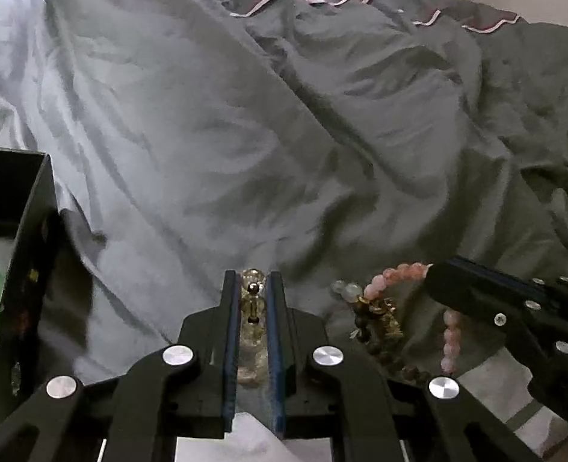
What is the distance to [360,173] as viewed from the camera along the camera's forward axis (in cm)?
25.7

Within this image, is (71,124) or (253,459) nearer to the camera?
(253,459)

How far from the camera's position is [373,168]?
25.7cm

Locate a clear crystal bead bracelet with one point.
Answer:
(252, 339)

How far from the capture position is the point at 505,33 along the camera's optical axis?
0.56 metres

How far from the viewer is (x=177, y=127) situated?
0.826 feet

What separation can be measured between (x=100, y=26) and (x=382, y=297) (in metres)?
0.35

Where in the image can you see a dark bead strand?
(384,339)

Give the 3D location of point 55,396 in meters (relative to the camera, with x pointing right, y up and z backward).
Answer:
(-0.046, -0.035, -0.061)

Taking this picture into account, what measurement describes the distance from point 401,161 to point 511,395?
0.561 ft

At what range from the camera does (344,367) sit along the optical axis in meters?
0.08

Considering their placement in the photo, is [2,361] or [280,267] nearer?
[2,361]

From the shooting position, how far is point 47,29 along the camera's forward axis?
11.60 inches

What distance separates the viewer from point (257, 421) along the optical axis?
152 mm

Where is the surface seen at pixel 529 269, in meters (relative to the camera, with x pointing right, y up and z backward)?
(0.159, -0.028, -0.202)

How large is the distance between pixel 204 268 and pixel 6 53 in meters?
0.29

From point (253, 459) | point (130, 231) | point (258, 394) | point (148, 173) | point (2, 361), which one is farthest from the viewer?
point (148, 173)

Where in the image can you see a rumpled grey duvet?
(258, 110)

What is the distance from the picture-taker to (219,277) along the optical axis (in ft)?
0.67

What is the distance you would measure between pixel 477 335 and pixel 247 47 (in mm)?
288
